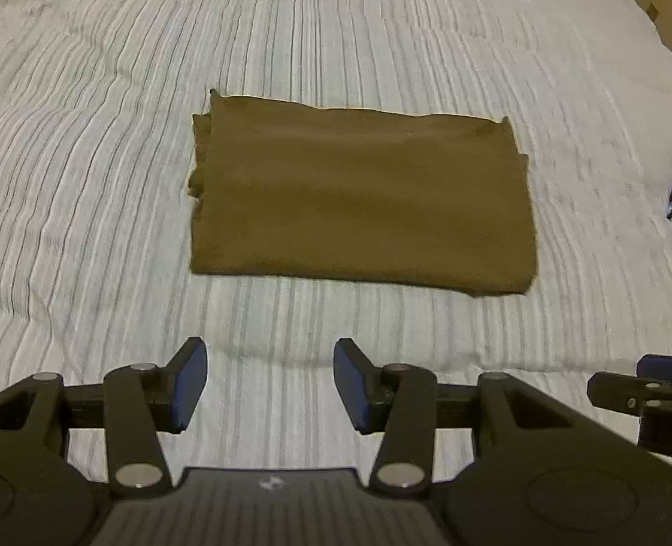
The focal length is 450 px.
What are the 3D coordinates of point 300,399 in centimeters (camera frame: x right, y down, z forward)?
(-2.8, 10.5, 36.7)

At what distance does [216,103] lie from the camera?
488 millimetres

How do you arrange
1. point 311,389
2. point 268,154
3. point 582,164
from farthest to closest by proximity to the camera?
point 582,164
point 268,154
point 311,389

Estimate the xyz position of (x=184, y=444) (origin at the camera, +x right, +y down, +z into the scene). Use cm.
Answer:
(-11.8, 14.1, 33.1)

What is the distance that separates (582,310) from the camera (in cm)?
45.1

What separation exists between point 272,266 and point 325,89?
264 millimetres

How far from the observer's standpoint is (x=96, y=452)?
0.986 ft

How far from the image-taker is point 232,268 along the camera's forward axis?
0.397 meters

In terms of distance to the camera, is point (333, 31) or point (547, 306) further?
point (333, 31)

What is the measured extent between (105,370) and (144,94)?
0.340 metres

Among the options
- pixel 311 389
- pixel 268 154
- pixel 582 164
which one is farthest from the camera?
pixel 582 164

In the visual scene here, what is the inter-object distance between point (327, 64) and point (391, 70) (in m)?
0.090

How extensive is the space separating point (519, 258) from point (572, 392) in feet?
0.506

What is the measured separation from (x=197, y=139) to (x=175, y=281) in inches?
6.83

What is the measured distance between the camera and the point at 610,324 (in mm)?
452

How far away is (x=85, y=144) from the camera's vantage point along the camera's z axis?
43.8cm

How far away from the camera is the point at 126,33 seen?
0.534 meters

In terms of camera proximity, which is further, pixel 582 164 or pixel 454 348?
pixel 582 164

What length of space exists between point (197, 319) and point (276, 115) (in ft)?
0.846

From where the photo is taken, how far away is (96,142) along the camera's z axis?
44.3 cm

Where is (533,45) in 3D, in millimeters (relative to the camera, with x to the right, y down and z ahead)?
(373, -398, 684)

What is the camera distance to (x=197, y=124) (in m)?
0.476
